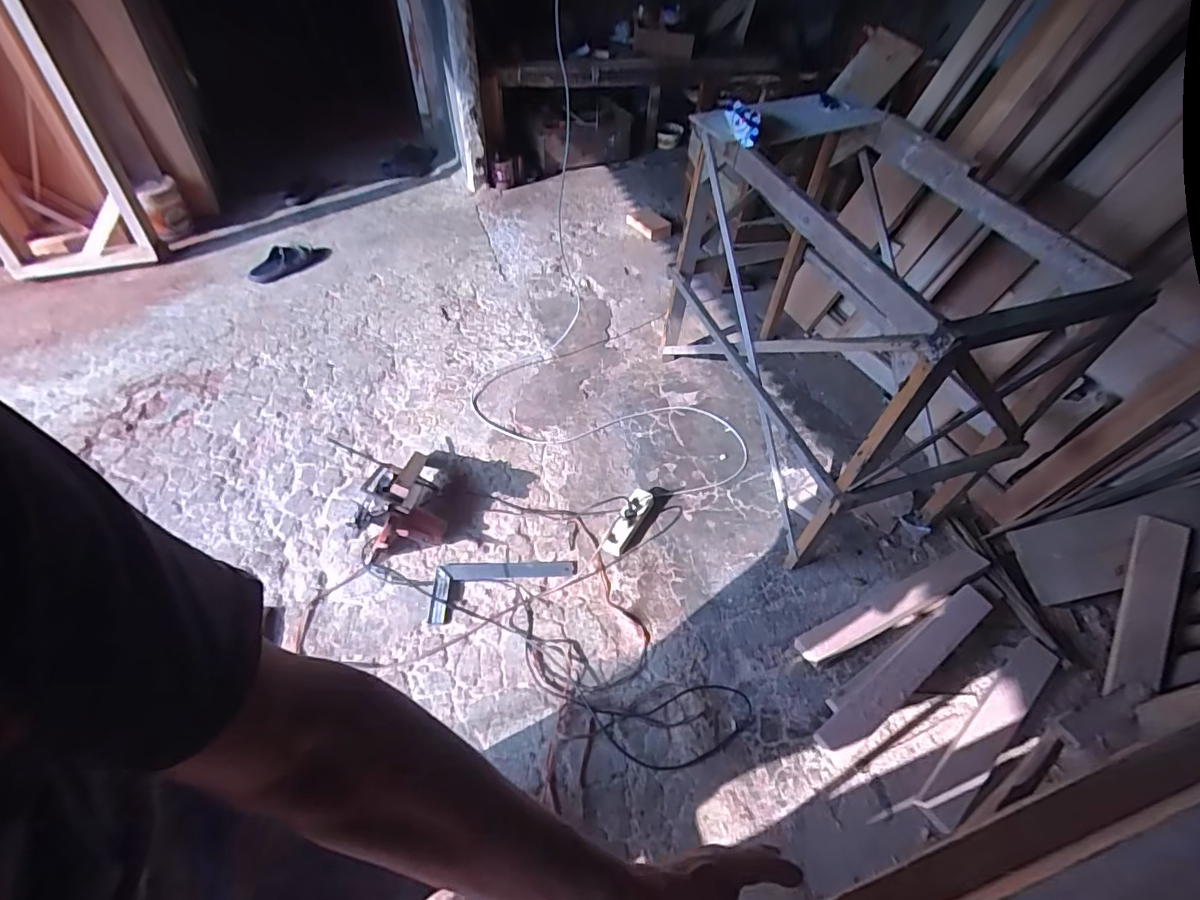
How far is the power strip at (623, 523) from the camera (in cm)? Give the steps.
Endpoints: (647, 490), (607, 553)
True span ≈ 20.6 cm
Apparent span = sqrt((647 - 607)^2 + (553 - 490)^2) = 75 px
Focal length ≈ 530 px
Depth = focal length * true span / apparent span = 530 * 20.6 / 75 = 145.6 cm
